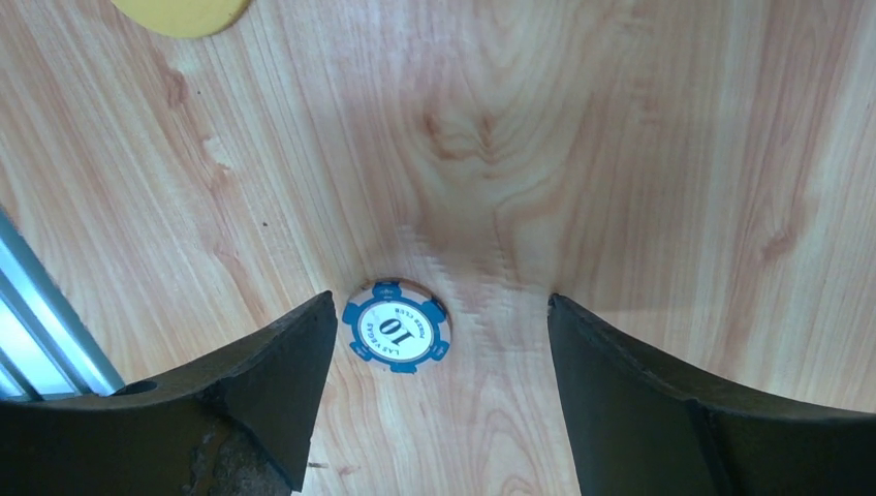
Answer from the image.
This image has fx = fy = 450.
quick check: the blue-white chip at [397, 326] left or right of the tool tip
left
